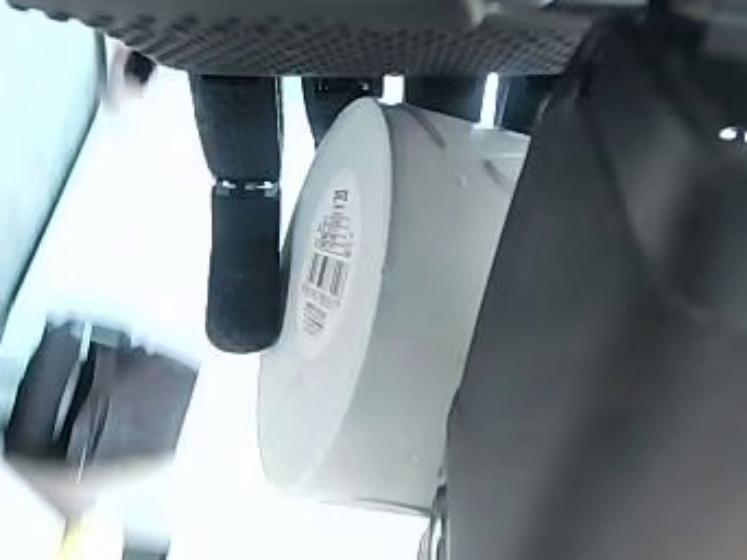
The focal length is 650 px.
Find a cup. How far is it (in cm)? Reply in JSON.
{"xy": [381, 311], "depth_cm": 9.1}
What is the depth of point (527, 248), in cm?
6.0
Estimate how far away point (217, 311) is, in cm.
13.0
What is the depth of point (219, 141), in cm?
13.0
